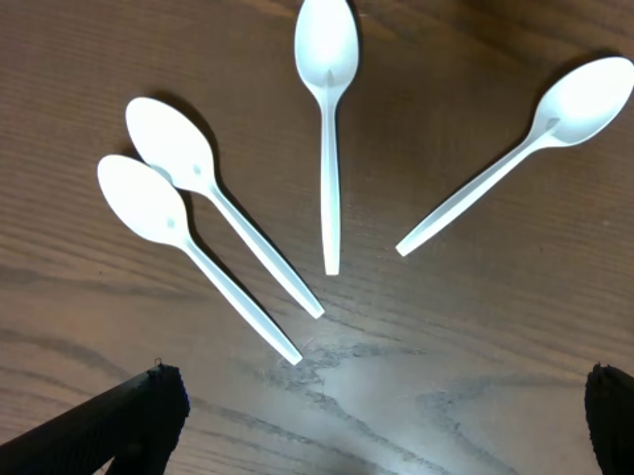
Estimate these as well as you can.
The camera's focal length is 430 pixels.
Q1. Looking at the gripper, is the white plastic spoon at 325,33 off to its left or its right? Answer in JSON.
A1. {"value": "left"}

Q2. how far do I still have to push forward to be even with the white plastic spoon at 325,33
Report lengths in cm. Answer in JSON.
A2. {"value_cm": 20.4}

